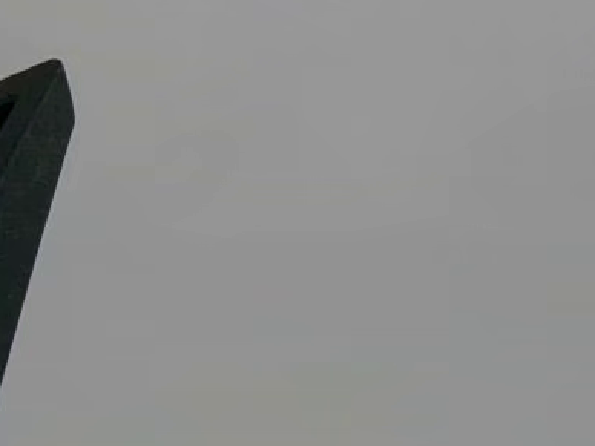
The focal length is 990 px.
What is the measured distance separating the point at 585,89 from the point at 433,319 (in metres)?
0.135

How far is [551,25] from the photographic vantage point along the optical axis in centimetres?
40.8

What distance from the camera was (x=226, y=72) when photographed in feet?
1.287

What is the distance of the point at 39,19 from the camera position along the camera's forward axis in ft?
1.429

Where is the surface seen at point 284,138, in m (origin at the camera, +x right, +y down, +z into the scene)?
(-0.004, -0.031, 0.358)

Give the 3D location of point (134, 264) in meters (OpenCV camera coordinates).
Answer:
(-0.050, 0.012, 0.313)

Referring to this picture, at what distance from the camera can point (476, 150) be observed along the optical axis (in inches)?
13.58

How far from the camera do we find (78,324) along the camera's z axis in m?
0.295

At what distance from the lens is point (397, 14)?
1.382 ft

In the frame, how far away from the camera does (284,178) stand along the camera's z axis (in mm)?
339

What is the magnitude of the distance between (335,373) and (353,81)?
146mm

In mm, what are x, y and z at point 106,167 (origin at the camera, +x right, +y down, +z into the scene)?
(-66, -20, 350)

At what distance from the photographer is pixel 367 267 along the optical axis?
0.304m

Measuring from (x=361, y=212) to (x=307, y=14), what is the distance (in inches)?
5.28

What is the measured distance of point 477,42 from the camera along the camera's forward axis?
400mm

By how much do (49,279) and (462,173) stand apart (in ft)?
0.455
